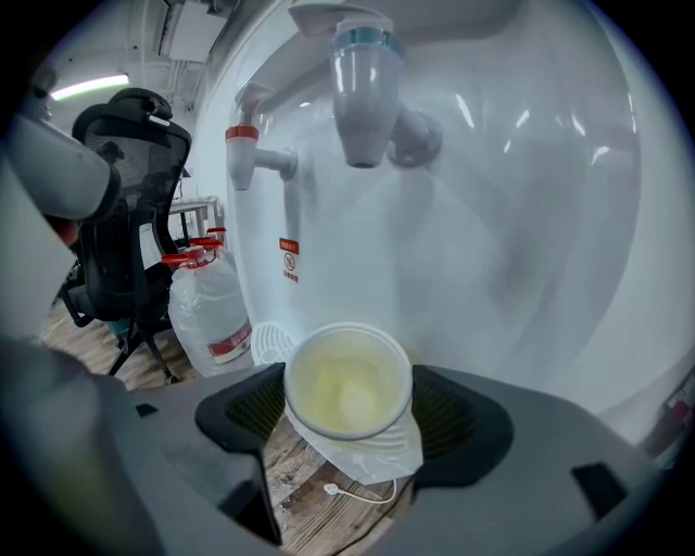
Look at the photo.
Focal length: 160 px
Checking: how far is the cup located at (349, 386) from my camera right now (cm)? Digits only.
9

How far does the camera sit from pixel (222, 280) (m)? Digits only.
0.41

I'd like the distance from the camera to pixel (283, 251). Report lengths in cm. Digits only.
16

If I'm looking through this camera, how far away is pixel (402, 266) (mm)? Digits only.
86

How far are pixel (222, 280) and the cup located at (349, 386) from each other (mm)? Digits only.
499

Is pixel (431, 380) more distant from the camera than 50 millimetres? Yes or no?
Yes.

